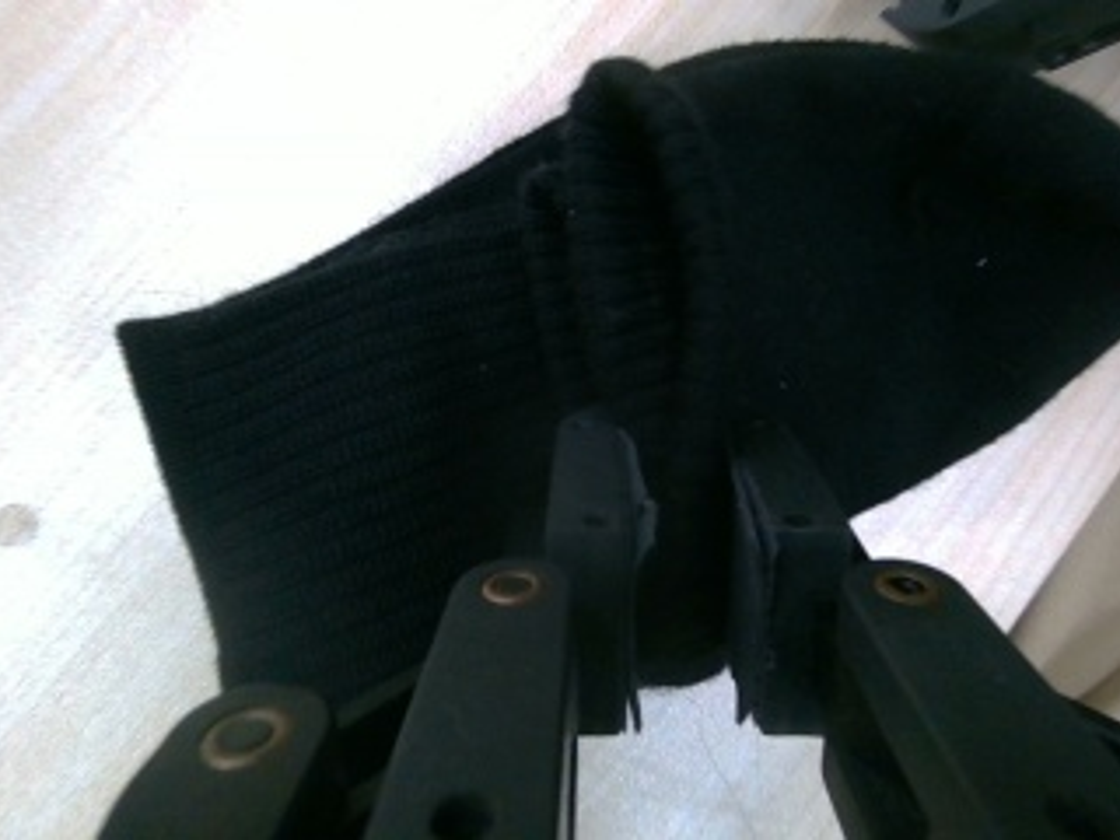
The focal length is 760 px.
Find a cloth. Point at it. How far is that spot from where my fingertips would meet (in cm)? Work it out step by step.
Where the fingertips would meet: pixel (664, 463), depth ~ 11.2 cm
Cloth: pixel (827, 236), depth ~ 10.3 cm
Ahead = object depth - fingertip depth = 10.3 - 11.2 = -0.9 cm
Right of the fingertips ~ 2.2 cm
Down from the fingertips ~ -3.2 cm
Total distance = sqrt(ahead**2 + right**2 + down**2) = sqrt((-0.9)**2 + 2.2**2 + (-3.2)**2) = 4.0 cm
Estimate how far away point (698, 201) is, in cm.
9.0
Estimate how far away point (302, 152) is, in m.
0.117
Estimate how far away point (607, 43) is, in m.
0.127
